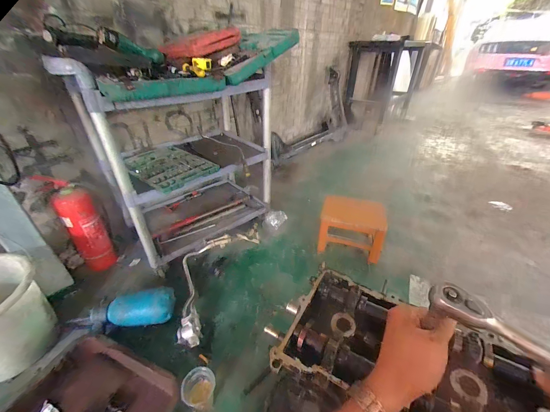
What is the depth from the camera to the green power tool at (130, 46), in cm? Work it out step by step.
Opposite edges: (96, 32), (164, 62)
Real size parallel to the image plane ~ 24.6 cm
Size in pixels = sqrt((164 - 96)**2 + (62 - 32)**2) = 74 px
Focal length ~ 240 px
Distance from the camera = focal length * real size / size in pixels = 240 * 24.6 / 74 = 79.8 cm
